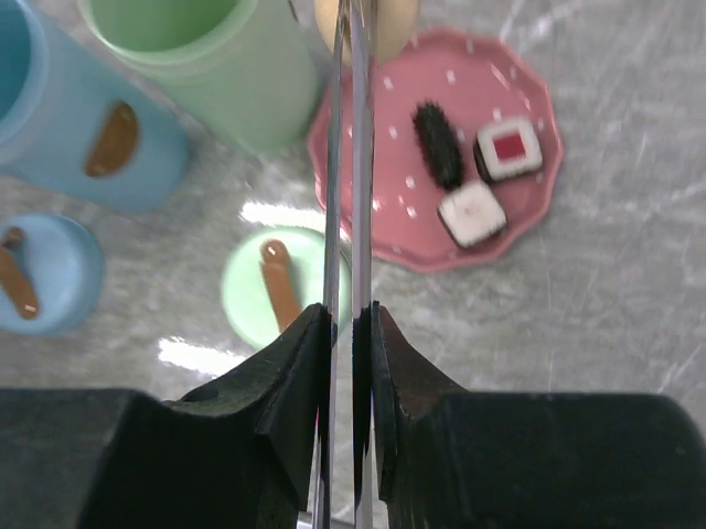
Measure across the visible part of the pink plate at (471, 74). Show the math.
Real span ≈ 18.6 cm
Edges: (466, 265), (468, 35)
Span in pixels = √((468 - 466)² + (265 - 35)²) = 230 px
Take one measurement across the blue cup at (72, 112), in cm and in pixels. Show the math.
Real span ≈ 9.2 cm
Edges: (21, 179), (108, 67)
Span in pixels = √((108 - 21)² + (179 - 67)²) = 142 px
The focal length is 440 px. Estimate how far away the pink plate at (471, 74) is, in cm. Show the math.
Distance from the camera = focal length · real span / span in pixels = 440 · 18.6 / 230 = 35.6 cm
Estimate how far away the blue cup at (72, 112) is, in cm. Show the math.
Distance from the camera = focal length · real span / span in pixels = 440 · 9.2 / 142 = 28.5 cm
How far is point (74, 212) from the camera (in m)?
0.395
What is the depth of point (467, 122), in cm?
35.2
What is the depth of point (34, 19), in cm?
23.8
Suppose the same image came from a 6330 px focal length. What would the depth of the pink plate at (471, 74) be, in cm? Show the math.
Distance from the camera = focal length · real span / span in pixels = 6330 · 18.6 / 230 = 511.9 cm
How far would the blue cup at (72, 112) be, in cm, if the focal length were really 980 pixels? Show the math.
Distance from the camera = focal length · real span / span in pixels = 980 · 9.2 / 142 = 63.5 cm
